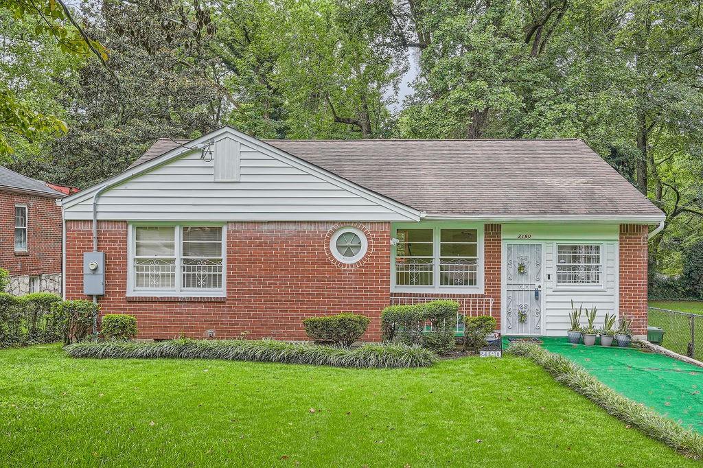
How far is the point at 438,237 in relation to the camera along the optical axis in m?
11.4

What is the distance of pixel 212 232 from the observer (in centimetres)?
1028

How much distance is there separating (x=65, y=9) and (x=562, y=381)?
7824mm

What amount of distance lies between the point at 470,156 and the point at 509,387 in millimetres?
8293

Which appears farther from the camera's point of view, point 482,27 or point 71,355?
point 482,27

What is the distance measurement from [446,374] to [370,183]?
598 centimetres

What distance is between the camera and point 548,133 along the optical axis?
19.4 meters

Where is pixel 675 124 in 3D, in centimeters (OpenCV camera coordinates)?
(1423, -480, 2095)

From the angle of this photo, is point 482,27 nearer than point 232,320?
No

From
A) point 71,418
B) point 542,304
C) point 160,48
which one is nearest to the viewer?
point 71,418

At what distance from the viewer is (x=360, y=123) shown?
90.4ft

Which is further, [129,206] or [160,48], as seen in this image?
[160,48]

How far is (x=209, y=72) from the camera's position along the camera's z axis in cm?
2692

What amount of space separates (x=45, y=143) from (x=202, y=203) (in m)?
15.7

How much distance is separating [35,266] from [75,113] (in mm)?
7168

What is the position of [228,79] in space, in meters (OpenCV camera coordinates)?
(-6.61, -8.35, 25.78)

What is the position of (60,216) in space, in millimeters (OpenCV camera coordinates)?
(-13561, -815, 22234)

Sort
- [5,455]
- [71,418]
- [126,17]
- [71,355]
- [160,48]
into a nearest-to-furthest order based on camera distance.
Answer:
[5,455], [71,418], [126,17], [71,355], [160,48]

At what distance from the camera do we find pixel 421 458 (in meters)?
4.77

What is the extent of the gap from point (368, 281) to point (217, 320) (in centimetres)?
326

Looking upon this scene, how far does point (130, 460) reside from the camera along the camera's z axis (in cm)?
459

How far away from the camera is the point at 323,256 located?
995 centimetres

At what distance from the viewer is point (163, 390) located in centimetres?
658
